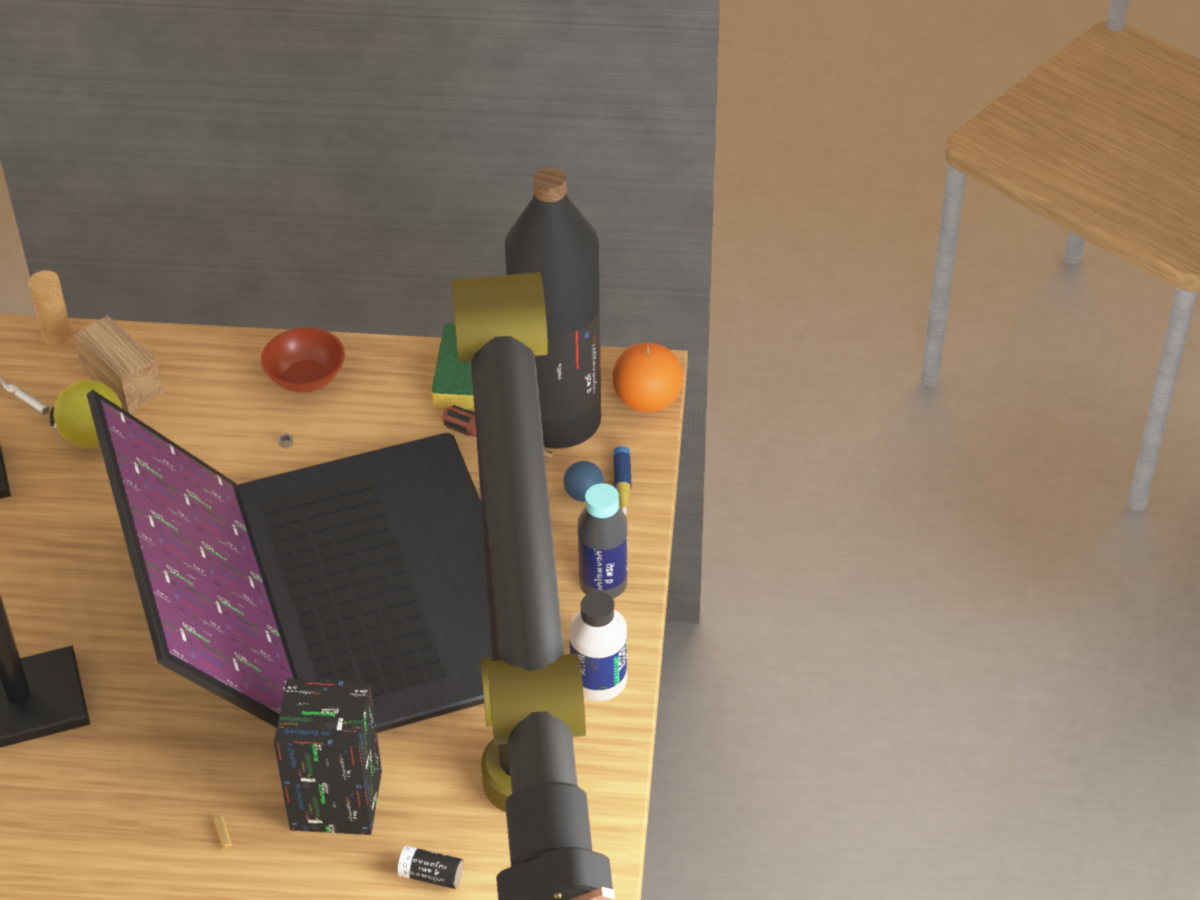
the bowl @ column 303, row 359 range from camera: 2.4 metres
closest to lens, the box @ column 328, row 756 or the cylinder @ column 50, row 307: The box
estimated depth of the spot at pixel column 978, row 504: 3.4 metres
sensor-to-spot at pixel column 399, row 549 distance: 2.2 metres
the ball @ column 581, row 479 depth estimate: 2.2 metres
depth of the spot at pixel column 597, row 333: 2.2 metres
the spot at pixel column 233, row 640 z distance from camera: 2.0 metres
